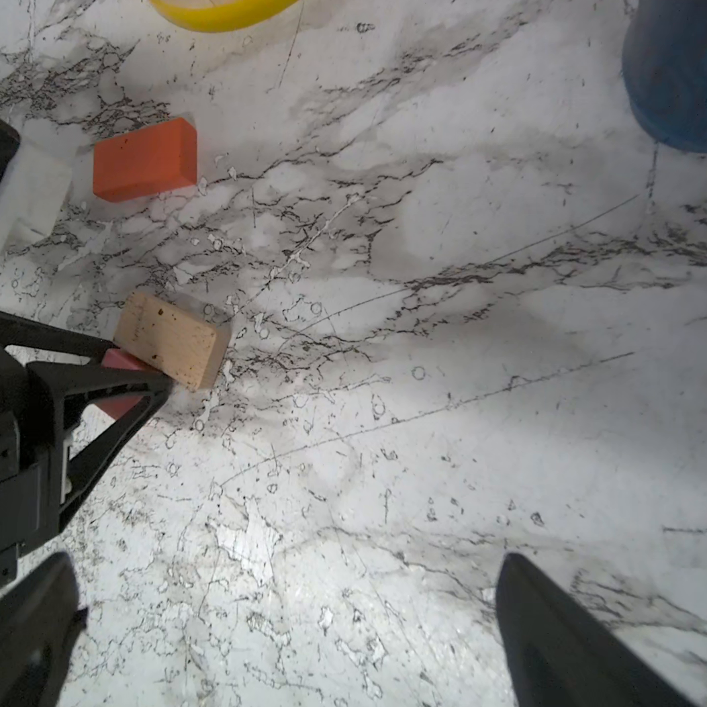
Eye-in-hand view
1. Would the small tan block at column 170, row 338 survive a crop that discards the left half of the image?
No
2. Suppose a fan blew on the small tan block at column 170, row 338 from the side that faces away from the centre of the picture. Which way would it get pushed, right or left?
Right
